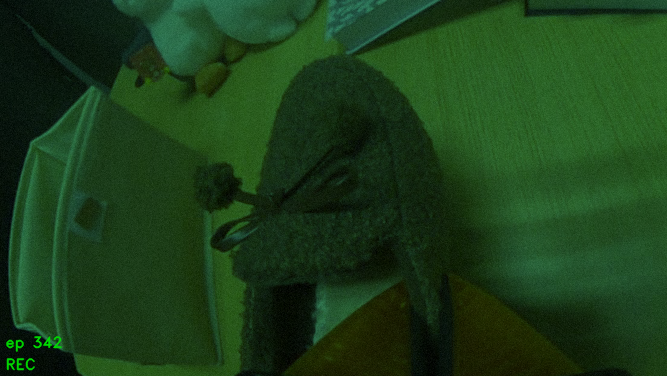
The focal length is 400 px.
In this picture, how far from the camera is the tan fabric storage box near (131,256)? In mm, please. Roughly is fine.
305mm

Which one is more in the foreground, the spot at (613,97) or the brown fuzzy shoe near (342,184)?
The brown fuzzy shoe near (342,184)

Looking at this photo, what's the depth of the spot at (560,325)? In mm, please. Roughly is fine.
218mm

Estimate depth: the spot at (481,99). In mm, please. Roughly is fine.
296mm

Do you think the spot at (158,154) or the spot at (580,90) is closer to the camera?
The spot at (580,90)

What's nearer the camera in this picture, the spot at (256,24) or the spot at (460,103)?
The spot at (460,103)

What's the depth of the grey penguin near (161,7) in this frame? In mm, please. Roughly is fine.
408mm

